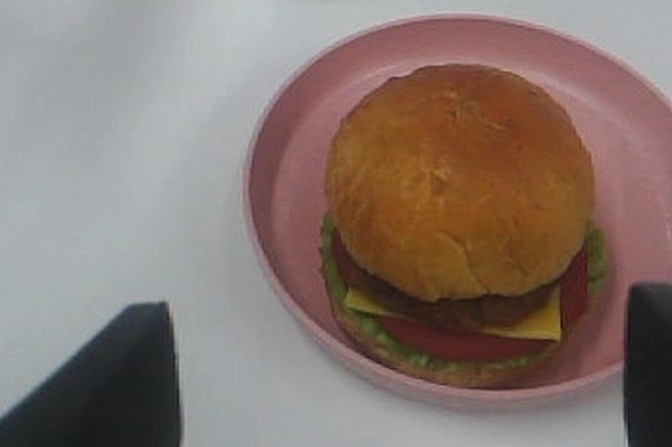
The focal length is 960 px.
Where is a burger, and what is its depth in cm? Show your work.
Position in the image: (463, 262)
Endpoints: (464, 64), (464, 386)
Apparent size = 386 - 64 = 322 px
Real size: about 12.2 cm
Distance from the camera = focal length * real size / apparent size = 960 * 12.2 / 322 = 36.4 cm
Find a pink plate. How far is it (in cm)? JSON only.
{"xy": [655, 210], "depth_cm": 43.6}
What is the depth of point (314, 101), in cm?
46.4
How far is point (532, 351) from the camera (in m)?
0.36
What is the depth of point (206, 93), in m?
0.49
